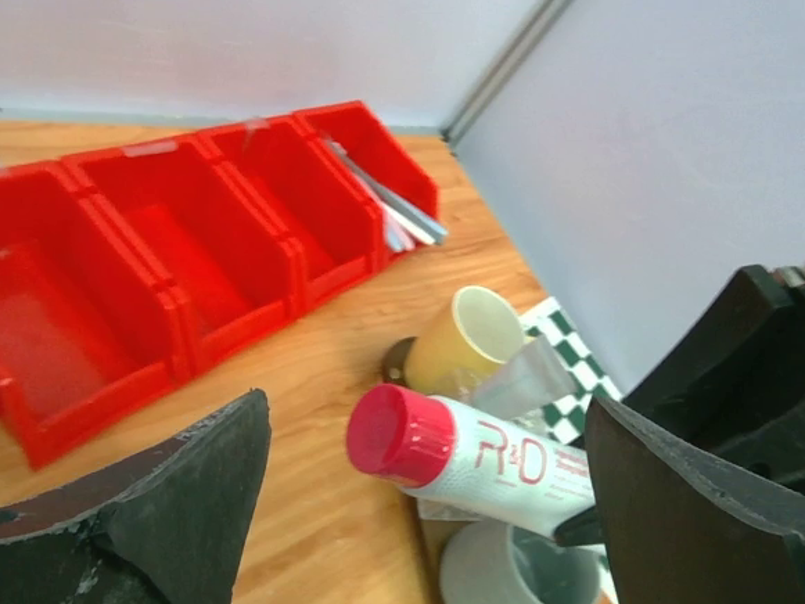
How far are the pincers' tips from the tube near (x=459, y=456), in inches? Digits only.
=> 1.2
